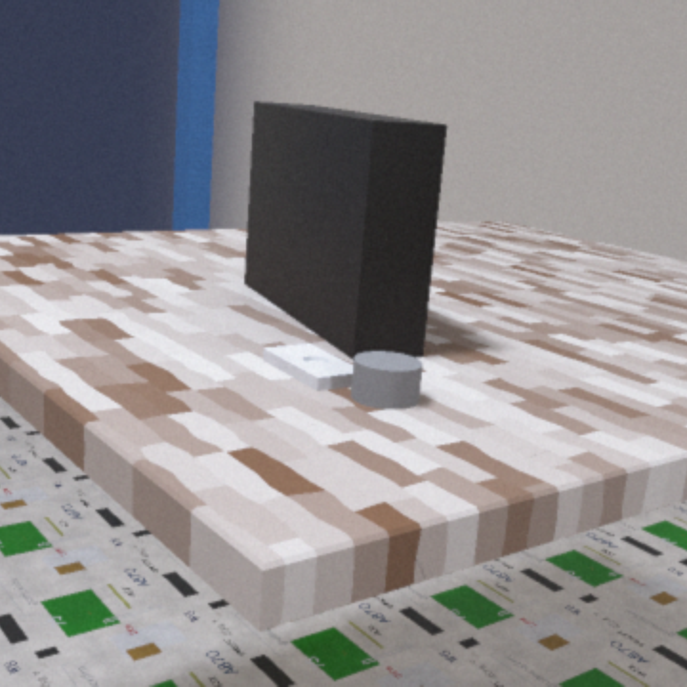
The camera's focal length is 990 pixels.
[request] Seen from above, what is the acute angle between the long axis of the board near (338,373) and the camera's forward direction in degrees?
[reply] 35 degrees
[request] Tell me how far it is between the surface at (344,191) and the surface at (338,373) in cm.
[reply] 13.7 cm
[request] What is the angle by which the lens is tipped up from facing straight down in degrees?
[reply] 75 degrees
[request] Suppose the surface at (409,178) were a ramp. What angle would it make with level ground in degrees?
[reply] 90 degrees
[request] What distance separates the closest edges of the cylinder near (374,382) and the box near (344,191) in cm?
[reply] 5.8 cm
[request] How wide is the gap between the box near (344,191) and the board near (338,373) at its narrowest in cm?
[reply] 2.3 cm
